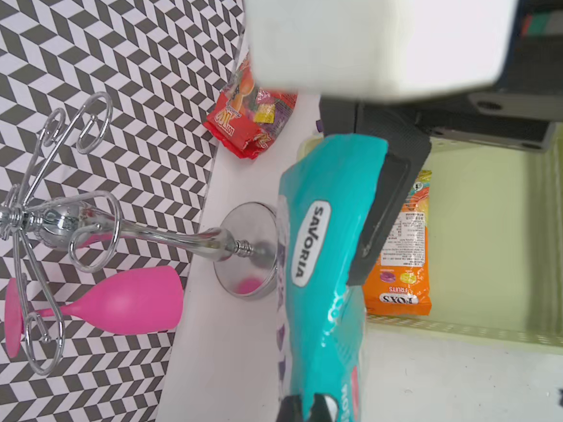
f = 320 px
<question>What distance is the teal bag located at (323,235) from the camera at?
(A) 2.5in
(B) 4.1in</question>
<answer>B</answer>
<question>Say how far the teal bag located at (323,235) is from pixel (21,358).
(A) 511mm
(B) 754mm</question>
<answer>A</answer>
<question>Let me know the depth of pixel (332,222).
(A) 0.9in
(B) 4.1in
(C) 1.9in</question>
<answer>B</answer>
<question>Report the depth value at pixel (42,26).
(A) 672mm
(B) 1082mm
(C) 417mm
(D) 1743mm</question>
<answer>C</answer>
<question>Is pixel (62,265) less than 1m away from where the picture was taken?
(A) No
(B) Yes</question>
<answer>B</answer>
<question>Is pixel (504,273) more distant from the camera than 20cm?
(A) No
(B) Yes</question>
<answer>B</answer>
